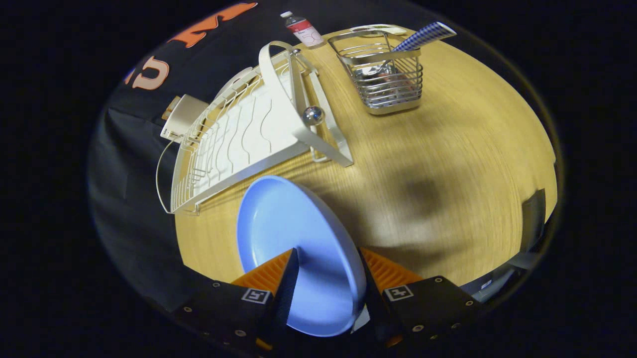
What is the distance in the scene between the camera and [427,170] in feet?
0.429

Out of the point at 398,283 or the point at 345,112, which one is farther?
the point at 345,112

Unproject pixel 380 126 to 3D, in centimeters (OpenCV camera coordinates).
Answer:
(6.4, -7.4, 16.1)

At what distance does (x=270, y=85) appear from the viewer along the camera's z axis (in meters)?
0.090

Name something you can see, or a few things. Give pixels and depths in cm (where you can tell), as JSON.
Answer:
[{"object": "spoon", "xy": [413, 44]}, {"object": "wire basket", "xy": [388, 74]}, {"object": "dish rack", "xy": [234, 143], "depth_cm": 27.8}, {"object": "plate", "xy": [283, 223], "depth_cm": 16.5}, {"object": "wooden table", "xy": [447, 163], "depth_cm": 12.1}, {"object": "small bottle", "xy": [303, 30]}]

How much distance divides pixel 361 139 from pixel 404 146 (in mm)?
49

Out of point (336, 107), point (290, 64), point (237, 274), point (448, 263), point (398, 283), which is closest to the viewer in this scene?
point (398, 283)

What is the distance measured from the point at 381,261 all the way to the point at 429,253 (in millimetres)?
55

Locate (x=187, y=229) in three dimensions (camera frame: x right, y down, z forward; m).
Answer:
(-0.447, 0.168, 0.378)

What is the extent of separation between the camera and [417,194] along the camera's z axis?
13.3 centimetres

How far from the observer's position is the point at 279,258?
12.1 cm

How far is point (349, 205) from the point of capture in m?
0.162

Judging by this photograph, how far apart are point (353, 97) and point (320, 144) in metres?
0.131

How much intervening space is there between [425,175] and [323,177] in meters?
0.108

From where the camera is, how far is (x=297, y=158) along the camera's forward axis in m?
0.200

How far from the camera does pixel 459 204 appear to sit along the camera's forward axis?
11.0 cm

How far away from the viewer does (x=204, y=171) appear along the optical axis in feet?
1.055

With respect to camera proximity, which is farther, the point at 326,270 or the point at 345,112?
the point at 345,112
